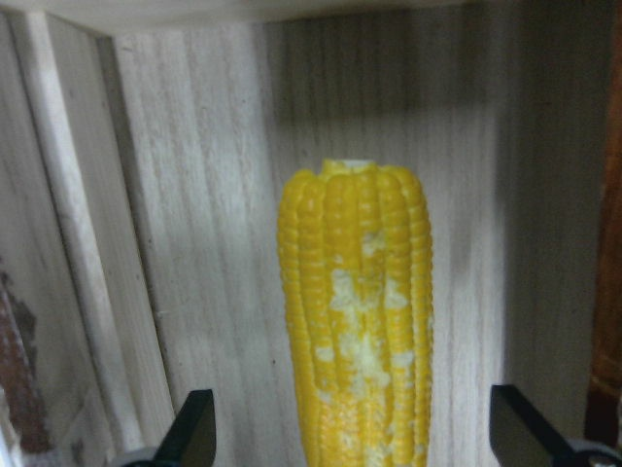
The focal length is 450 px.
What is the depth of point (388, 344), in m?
0.120
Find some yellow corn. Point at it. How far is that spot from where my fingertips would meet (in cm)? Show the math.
Where the fingertips would meet: at (348, 397), depth ~ 16.0 cm
Yellow corn: at (355, 242), depth ~ 11.3 cm
Forward = object depth - fingertip depth = 11.3 - 16.0 = -4.7 cm
Right of the fingertips ~ -0.2 cm
Down from the fingertips ~ -5.6 cm
Straight-line distance = sqrt(forward**2 + right**2 + down**2) = sqrt((-4.7)**2 + (-0.2)**2 + (-5.6)**2) = 7.3 cm
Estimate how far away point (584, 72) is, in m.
0.171
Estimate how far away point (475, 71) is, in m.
0.166
